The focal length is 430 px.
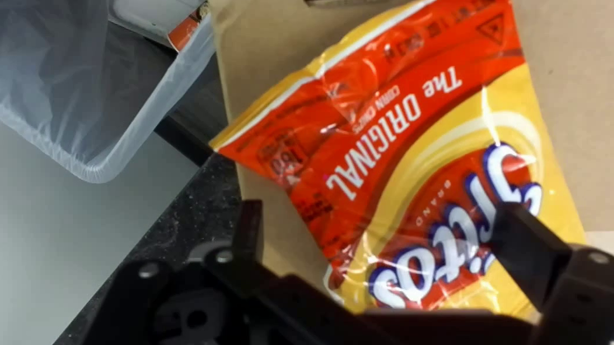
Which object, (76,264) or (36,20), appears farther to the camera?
(76,264)

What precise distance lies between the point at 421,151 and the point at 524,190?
4.2 centimetres

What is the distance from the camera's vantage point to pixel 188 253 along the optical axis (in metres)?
0.316

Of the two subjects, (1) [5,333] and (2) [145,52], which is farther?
(2) [145,52]

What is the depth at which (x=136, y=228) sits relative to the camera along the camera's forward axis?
820 millimetres

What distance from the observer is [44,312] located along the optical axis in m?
0.601

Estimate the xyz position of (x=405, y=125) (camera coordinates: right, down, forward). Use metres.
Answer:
(0.038, -0.018, 0.164)

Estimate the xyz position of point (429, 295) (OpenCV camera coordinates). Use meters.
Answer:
(0.047, 0.047, 0.163)

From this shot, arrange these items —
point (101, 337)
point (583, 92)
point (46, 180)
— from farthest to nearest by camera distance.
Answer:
point (46, 180) > point (583, 92) > point (101, 337)

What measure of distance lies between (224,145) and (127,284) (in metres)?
0.077

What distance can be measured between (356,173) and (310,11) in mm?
68

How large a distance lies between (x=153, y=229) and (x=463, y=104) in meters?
0.240

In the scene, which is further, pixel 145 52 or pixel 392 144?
pixel 145 52

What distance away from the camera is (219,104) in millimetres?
1142

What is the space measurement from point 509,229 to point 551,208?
3.8cm

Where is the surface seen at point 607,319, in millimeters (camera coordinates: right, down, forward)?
(60, 30, 87)

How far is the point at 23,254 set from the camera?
2.071ft

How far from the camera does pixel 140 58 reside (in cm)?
73.7

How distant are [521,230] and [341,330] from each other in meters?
0.090

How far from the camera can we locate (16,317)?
1.883 feet

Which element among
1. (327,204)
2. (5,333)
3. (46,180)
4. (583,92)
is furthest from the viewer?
(46,180)

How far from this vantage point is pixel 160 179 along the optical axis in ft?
3.227

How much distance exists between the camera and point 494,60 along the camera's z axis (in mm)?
160
